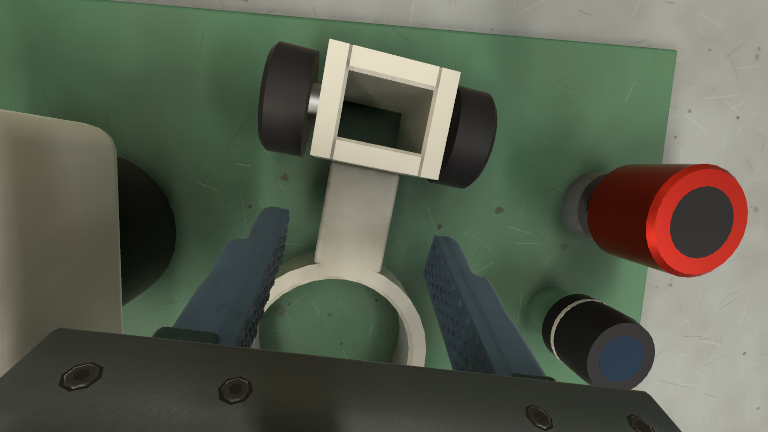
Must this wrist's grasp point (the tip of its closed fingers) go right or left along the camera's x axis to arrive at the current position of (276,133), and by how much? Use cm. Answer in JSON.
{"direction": "left", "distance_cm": 2.9}

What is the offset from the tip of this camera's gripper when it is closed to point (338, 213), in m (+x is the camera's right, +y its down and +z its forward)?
(-0.010, -0.013, 0.010)

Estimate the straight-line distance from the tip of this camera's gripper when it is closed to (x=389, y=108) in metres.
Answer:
0.072

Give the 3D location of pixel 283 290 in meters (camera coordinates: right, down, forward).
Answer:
(-0.046, 0.034, 0.163)

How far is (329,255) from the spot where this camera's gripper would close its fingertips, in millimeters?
20

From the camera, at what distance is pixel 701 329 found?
241 mm

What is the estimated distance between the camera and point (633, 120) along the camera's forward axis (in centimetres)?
20.5

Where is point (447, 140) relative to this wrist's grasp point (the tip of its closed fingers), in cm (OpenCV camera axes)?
(3.6, -4.2, -0.9)

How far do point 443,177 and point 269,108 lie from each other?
2.79 inches

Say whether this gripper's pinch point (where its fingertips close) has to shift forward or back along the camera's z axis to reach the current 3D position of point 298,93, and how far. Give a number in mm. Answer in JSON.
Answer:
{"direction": "back", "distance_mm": 29}

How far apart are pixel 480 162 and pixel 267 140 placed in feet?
0.267

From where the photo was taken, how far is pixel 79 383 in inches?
1.91

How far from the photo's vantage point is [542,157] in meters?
0.200

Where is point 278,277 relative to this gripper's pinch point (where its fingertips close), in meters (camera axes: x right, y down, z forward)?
(-0.038, 0.017, 0.010)

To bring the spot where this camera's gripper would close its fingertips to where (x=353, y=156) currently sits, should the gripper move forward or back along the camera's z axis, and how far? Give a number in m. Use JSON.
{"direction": "back", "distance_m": 0.026}

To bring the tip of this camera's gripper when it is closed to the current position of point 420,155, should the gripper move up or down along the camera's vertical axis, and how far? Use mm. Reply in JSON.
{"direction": "up", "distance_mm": 33}

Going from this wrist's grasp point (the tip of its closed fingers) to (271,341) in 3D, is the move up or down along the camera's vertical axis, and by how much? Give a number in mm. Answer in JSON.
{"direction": "down", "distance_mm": 57}

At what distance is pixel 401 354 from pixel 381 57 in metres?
0.147

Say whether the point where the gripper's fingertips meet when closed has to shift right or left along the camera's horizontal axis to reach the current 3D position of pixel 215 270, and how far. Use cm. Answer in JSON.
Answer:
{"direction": "left", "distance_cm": 3.6}

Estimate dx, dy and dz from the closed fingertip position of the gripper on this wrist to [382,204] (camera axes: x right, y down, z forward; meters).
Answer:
(0.010, -0.017, 0.012)
